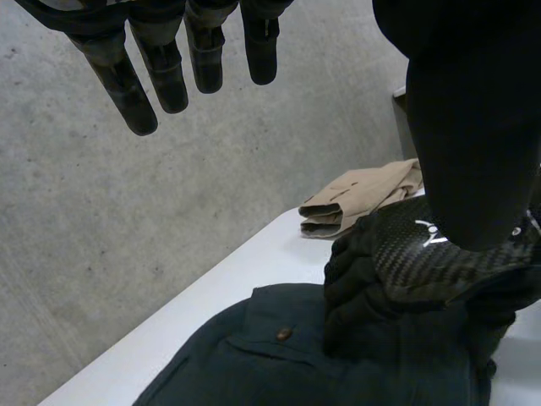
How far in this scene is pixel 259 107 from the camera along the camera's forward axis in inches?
39.91

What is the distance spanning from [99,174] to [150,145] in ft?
0.44

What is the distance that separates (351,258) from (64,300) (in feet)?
1.90

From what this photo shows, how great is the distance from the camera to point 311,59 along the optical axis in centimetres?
122.8

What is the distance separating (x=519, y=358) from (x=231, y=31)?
39.67 inches

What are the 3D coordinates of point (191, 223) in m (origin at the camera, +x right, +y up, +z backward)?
(-0.193, -0.043, -0.804)

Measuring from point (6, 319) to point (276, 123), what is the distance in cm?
81.7

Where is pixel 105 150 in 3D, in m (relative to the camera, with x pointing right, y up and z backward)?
(-0.348, 0.115, -0.691)

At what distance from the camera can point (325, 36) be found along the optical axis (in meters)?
1.31

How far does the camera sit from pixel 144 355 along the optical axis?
543 mm

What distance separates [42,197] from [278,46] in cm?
85.3

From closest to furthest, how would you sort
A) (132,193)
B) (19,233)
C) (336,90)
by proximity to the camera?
(19,233) < (132,193) < (336,90)

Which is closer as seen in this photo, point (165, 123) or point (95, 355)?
point (95, 355)

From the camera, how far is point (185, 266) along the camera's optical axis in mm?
779

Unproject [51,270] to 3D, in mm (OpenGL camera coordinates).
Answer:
(-401, -117, -599)

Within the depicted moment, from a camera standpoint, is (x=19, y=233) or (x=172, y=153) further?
(x=172, y=153)

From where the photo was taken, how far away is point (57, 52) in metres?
0.66

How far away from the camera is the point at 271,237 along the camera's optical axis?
0.83 meters

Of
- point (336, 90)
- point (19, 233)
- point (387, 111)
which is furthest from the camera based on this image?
point (387, 111)

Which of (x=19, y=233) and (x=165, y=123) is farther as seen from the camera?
(x=165, y=123)

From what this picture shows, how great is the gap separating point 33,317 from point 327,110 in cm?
107.8

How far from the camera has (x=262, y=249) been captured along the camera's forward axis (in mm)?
775

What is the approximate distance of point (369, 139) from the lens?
143.4 cm
